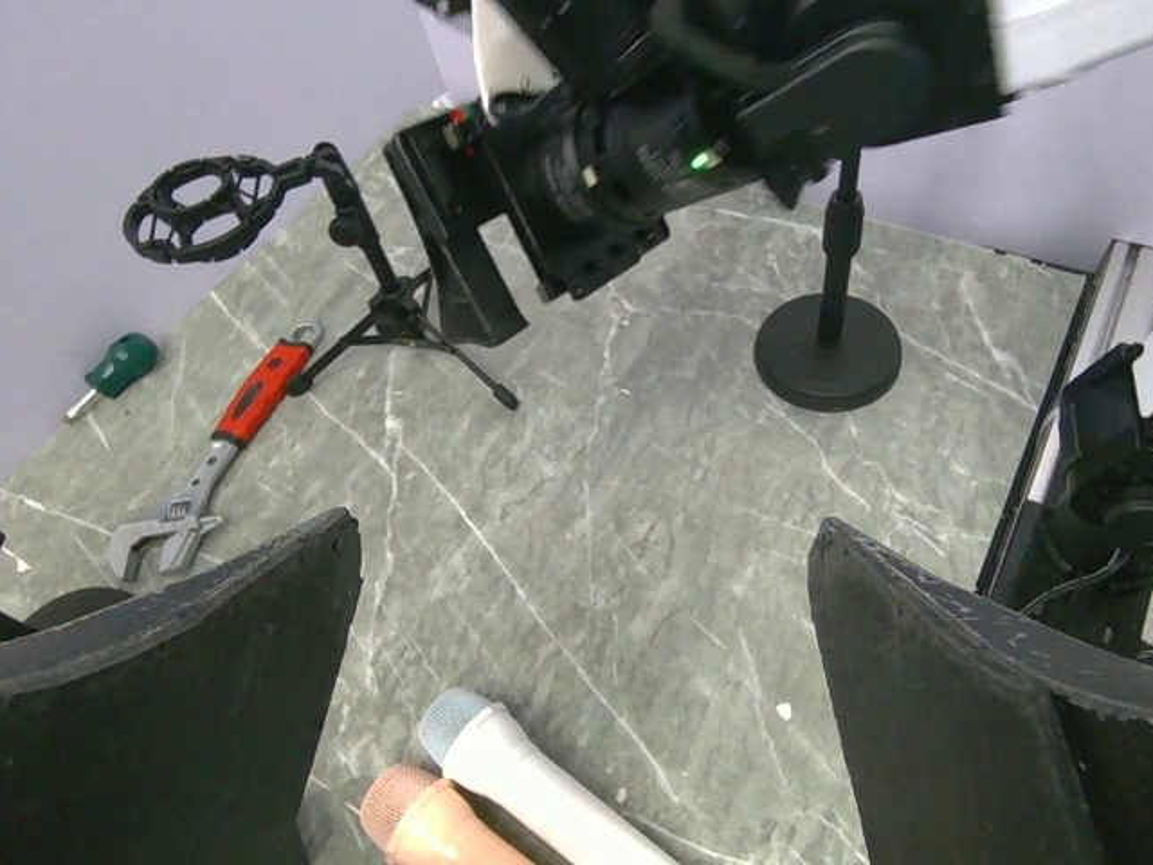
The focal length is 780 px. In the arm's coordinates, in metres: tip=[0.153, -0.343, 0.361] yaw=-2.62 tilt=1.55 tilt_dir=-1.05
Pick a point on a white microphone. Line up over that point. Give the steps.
White microphone: at (472, 737)
Spot straight below the gripper: (672, 858)
Offset right in the image ≈ -0.105 m
Offset up in the image ≈ 0.052 m
Image right, in the arm's axes = (cos(yaw), sin(yaw)) = (cos(-2.62), sin(-2.62)) = (-0.867, -0.498)
Image up, in the arm's axes = (-sin(yaw), cos(yaw)) = (0.498, -0.867)
Move = offset right × image right + offset up × image up = -0.105 × (-0.867, -0.498) + 0.052 × (0.498, -0.867) = (0.117, 0.007) m
Target = tip + move = (0.153, -0.343) + (0.117, 0.007) = (0.270, -0.336) m
Distance to move = √(0.117² + 0.007²) = 0.117 m
Lined up to begin with (within 0.02 m)? 0.117 ≥ 0.02, so no
